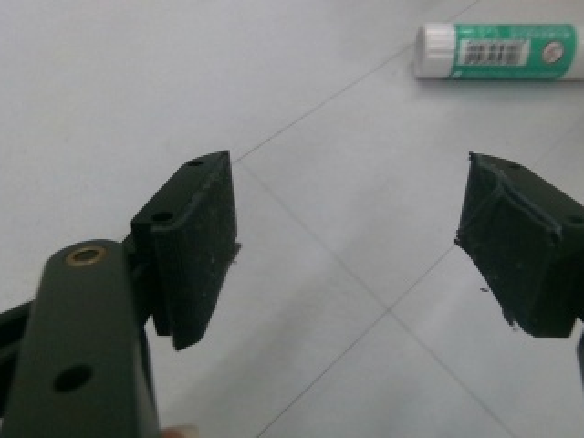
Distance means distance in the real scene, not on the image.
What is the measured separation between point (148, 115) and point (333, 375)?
0.480 ft

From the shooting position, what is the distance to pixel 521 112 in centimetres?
18.6

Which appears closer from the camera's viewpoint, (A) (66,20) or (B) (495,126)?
(B) (495,126)

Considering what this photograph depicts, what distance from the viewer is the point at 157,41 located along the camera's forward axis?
0.223 metres

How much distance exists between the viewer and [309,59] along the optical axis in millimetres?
211

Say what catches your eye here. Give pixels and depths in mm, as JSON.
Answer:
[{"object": "glue stick", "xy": [519, 52], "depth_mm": 176}]

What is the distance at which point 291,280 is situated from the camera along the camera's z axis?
152 mm

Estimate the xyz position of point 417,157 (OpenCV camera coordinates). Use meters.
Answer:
(0.057, -0.028, 0.176)

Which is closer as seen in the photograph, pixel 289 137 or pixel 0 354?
pixel 0 354

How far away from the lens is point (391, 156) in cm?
17.7

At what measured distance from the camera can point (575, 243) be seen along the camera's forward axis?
7.2cm

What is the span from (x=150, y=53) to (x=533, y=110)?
201mm

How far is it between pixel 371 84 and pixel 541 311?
0.491 feet

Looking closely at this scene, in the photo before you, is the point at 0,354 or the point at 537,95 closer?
the point at 0,354

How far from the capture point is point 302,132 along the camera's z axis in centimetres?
18.7

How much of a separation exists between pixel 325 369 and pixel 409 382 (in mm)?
29

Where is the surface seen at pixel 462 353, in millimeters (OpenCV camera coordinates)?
(60, 47, 134)

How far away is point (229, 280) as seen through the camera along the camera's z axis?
0.153 metres
